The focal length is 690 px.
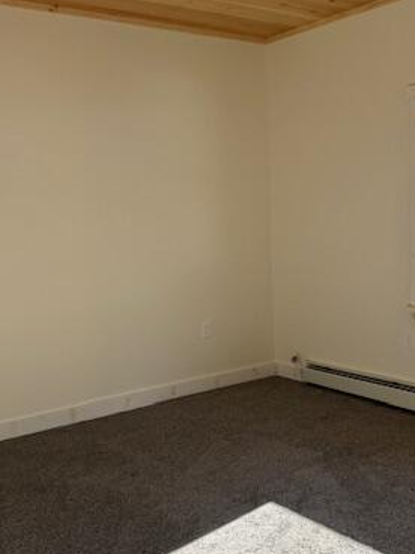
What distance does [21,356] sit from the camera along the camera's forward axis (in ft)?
14.4

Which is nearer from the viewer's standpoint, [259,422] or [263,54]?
[259,422]

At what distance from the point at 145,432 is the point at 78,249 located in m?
1.27

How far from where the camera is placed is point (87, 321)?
4.65 meters

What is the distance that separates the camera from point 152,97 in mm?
4855

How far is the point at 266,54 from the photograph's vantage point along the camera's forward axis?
5.43 metres

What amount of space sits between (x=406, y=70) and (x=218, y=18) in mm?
1348

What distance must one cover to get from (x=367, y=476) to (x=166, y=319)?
2008 mm

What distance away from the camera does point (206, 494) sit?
3.38 meters

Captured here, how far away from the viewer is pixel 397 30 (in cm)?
441

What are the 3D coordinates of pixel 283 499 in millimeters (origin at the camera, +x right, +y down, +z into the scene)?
(365, 1065, 3302)

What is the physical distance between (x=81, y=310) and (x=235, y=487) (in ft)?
5.67

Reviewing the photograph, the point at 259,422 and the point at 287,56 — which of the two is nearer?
the point at 259,422

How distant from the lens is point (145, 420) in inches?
180

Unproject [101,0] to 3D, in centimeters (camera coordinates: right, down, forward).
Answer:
(-66, -171, 433)

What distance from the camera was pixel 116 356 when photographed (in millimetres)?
4803

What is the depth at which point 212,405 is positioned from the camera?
485 centimetres

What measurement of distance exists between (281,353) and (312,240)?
992mm

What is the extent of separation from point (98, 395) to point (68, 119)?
1.84 meters

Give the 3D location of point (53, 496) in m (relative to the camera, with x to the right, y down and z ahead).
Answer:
(-0.76, 1.09, 3.42)
